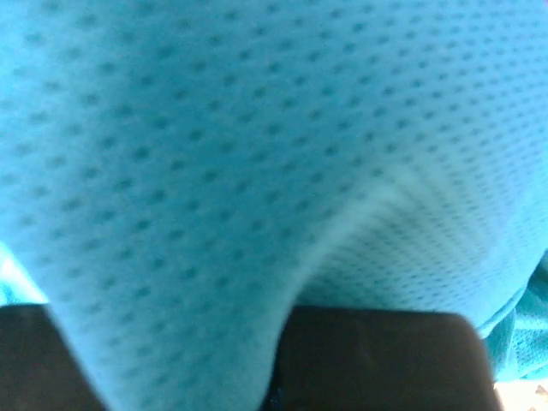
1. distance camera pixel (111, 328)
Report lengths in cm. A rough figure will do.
3
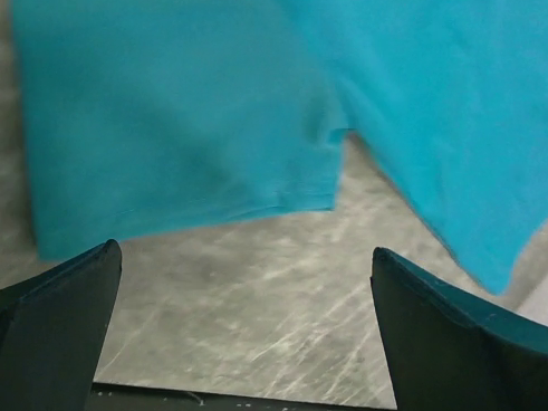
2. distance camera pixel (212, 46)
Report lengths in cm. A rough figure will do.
16
